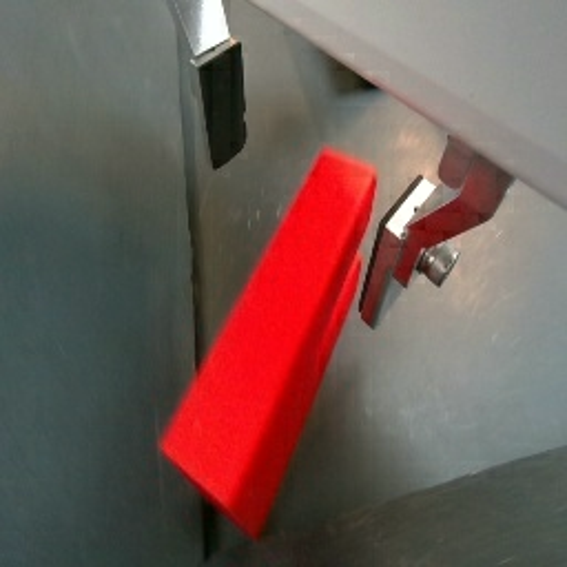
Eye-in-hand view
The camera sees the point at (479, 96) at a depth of six centimetres.
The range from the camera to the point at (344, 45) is eight centimetres.
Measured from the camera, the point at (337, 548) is twelve centimetres away.
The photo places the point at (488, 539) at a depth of eleven centimetres.
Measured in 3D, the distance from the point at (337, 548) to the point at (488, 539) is five centimetres.
